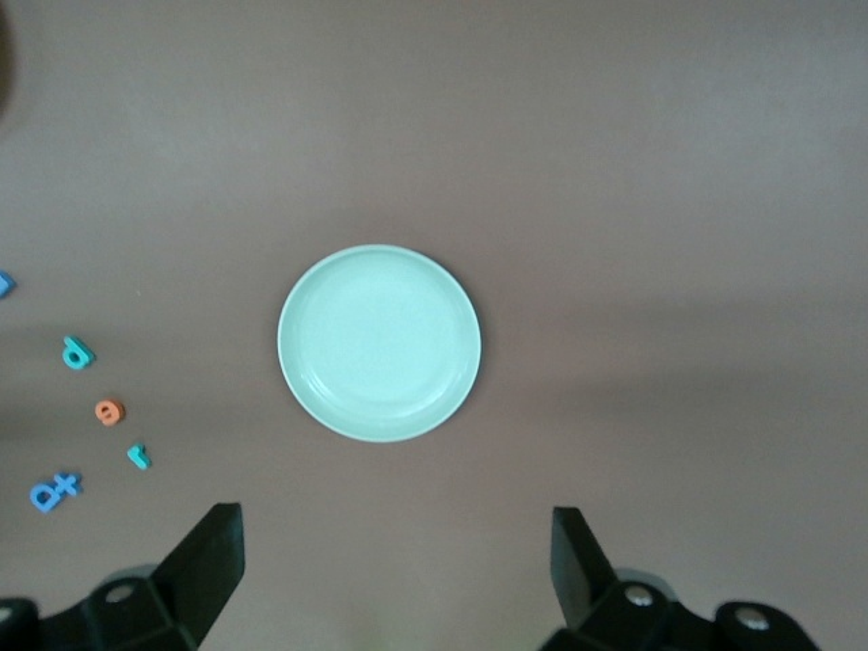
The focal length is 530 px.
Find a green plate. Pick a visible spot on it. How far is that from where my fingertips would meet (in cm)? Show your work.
Where the fingertips would meet: pixel (402, 518), depth: about 16.4 cm
Green plate: pixel (380, 342), depth: about 53.2 cm
Forward = object depth - fingertip depth = 53.2 - 16.4 = 36.8 cm
Right of the fingertips: about -4.7 cm
Down from the fingertips: about -4.5 cm
Distance = sqrt(forward^2 + right^2 + down^2) = sqrt(36.8^2 + (-4.7)^2 + (-4.5)^2) = 37.4 cm
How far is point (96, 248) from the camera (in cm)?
52.3
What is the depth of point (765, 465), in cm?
55.6
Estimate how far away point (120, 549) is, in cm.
60.6
